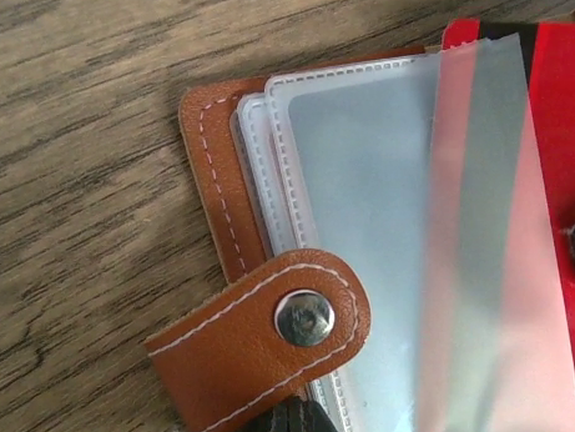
Input: If I'm looking through this camera, how far away is the point at [251, 251] in cm? A rough figure will do. Number only.
Output: 9
Input: Range to the point at [242, 259] in cm? A rough figure will do. Number only.
Output: 9
Input: what's the real distance the point at [242, 259] to the point at [208, 70]
Use cm. A rough figure will do. Number only.
Output: 4
Input: From the camera, how far is the point at [536, 78] in cm? A rough figure will do. Number only.
Output: 10
Input: Compute the norm of the vector from the point at [536, 78] to the point at [251, 251]. Use cm. A rough figure will do. Number only.
Output: 7
Input: Of the point at [439, 289] and the point at [302, 304], which has the smaller depth?
Output: point at [302, 304]
Input: Report the depth value at the point at [208, 70]. Use cm. A rough figure will do. Number only.
Output: 10
